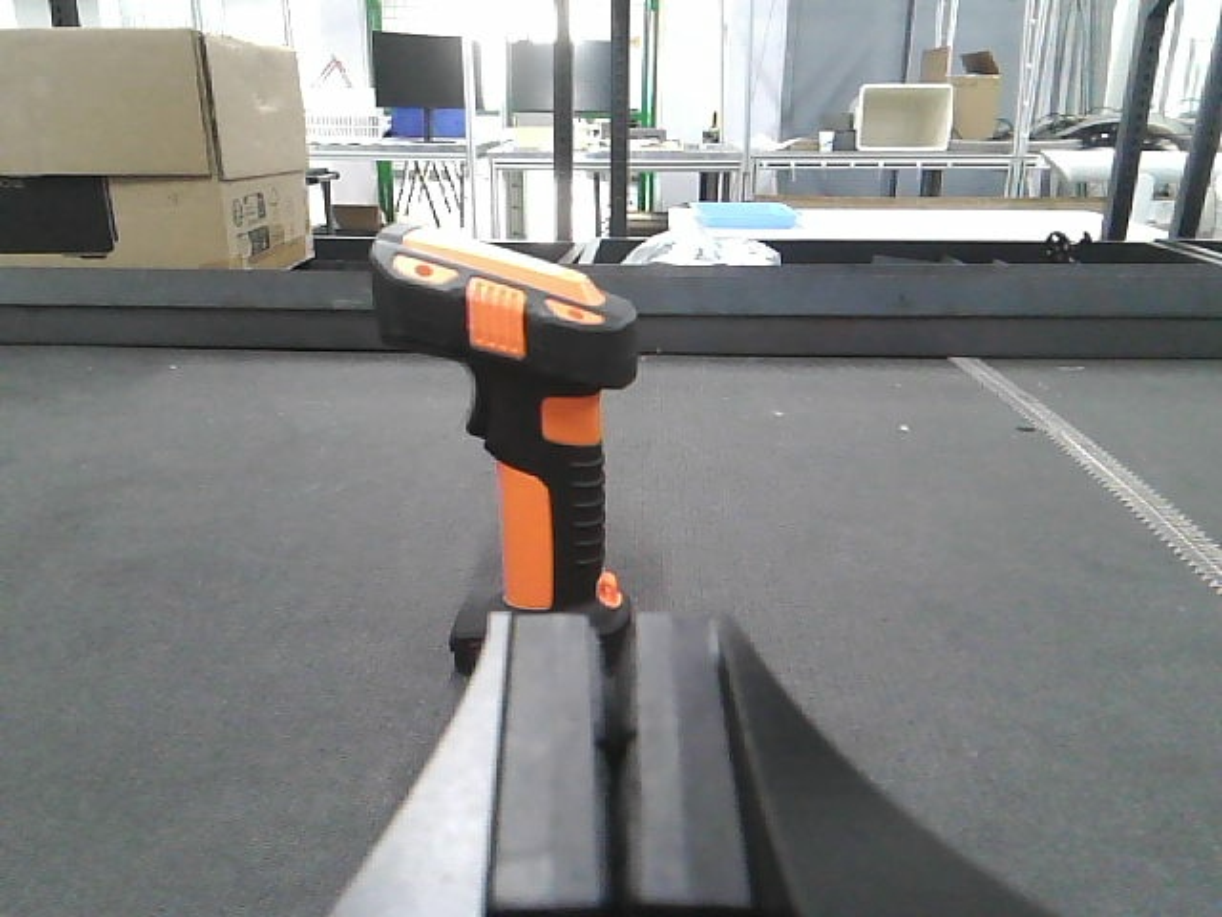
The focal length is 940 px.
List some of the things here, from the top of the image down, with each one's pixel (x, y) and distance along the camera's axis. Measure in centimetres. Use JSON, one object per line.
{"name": "cardboard box", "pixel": [134, 148], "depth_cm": 92.4}
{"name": "orange black handheld scanner", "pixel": [541, 342], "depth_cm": 35.7}

